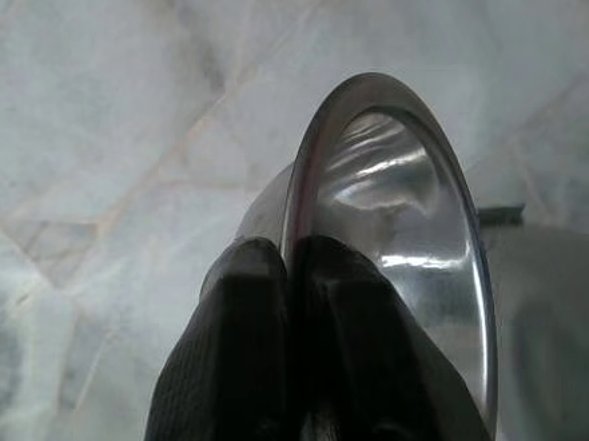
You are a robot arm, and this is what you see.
1. Estimate, in the real 3D scene, the distance from the small steel bowl seen at column 405, row 234 to the point at column 221, row 191.
A) 337 mm
B) 505 mm
C) 756 mm
B
2. Depth of the small steel bowl seen at column 405, row 234 from the viewer?
A) 116 mm
B) 187 mm
C) 71 mm
B
3. I want to know how far the point at column 79, row 10 is from the camera.
A) 422 mm
B) 675 mm
B
4. The point at column 221, row 191 — depth?
A) 673 mm
B) 1364 mm
A
5. Give me the depth of the point at column 241, row 56.
A) 1038 mm
B) 661 mm
B
